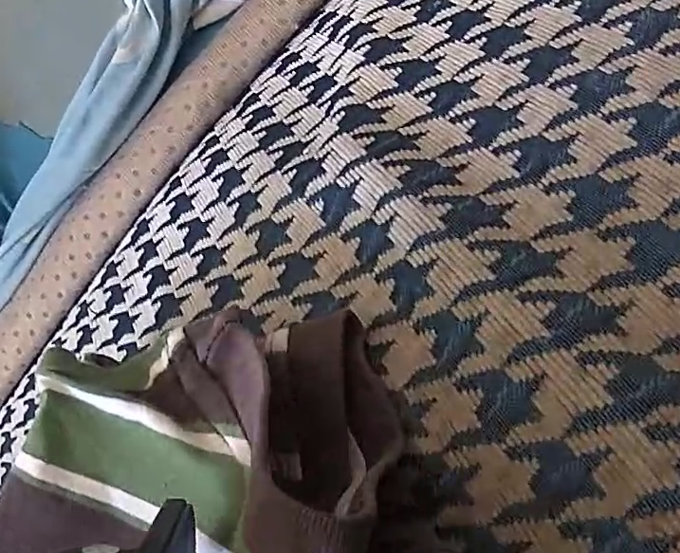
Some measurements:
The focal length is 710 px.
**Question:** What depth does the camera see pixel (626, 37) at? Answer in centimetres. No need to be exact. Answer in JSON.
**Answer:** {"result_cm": 17}

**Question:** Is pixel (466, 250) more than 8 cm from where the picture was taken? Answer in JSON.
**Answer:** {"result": true}

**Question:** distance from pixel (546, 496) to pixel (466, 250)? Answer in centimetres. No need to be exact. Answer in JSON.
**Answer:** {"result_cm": 6}

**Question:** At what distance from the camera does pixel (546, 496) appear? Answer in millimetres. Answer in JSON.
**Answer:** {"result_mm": 129}

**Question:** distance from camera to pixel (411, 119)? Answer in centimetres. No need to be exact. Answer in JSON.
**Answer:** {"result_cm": 21}

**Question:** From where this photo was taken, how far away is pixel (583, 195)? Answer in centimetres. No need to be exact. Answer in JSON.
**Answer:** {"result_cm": 16}

